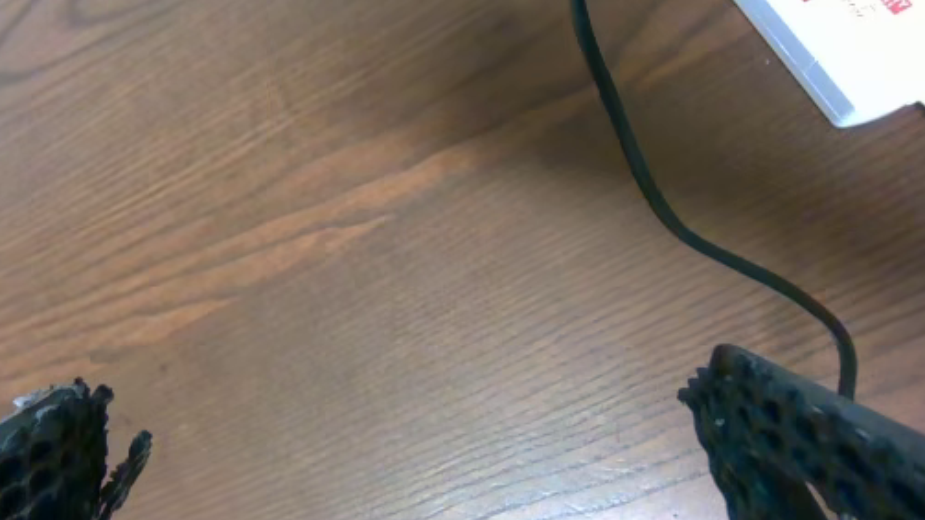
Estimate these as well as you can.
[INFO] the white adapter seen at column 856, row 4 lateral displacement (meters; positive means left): -0.20
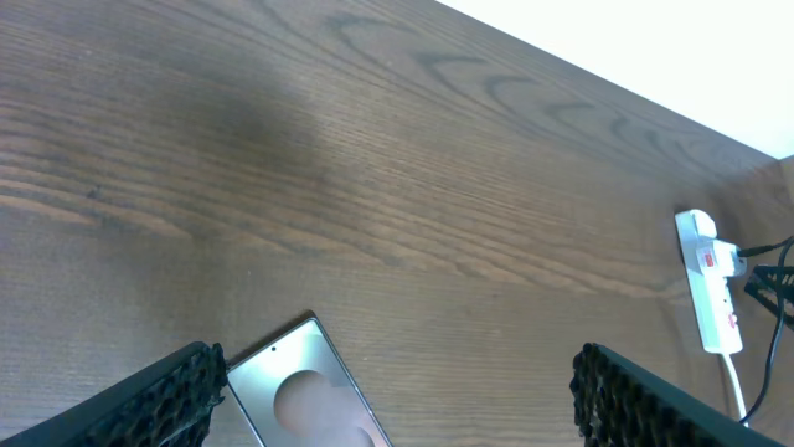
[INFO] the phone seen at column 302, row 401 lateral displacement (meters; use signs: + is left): +0.07
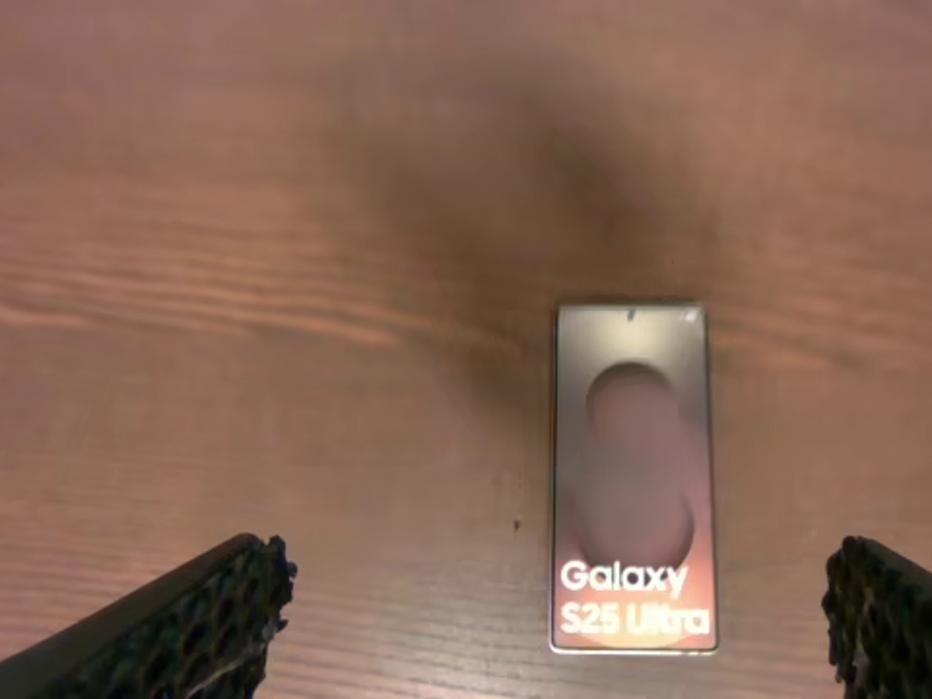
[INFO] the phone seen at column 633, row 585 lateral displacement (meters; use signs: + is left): -0.03
